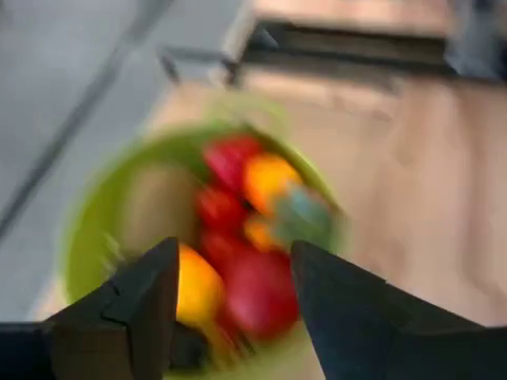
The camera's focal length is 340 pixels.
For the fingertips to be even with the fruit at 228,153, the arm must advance 9.7 centimeters.
